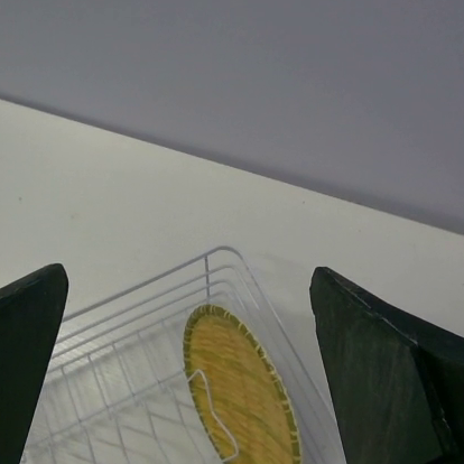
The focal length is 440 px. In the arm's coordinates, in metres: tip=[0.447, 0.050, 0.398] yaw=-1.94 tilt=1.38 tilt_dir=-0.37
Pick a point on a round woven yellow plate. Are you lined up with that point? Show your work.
Round woven yellow plate: pixel (243, 401)
Where the gripper would land if lowered straight down: (201, 403)
Gap right in the picture ≈ 0.039 m
Gap up in the picture ≈ -0.005 m
Picture right, in the arm's axes = (cos(yaw), sin(yaw)) = (cos(-1.94), sin(-1.94)) = (-0.361, -0.933)
Picture up, in the arm's axes = (-sin(yaw), cos(yaw)) = (0.933, -0.361)
Move = gap right × picture right + gap up × picture up = 0.039 × (-0.361, -0.933) + (-0.005) × (0.933, -0.361) = (-0.019, -0.035) m
Target = tip + move = (0.447, 0.050) + (-0.019, -0.035) = (0.428, 0.015) m
Length of the move = √((-0.019)² + (-0.035)²) = 0.040 m
Lined up (within 0.02 m)? 0.040 ≥ 0.02, so no
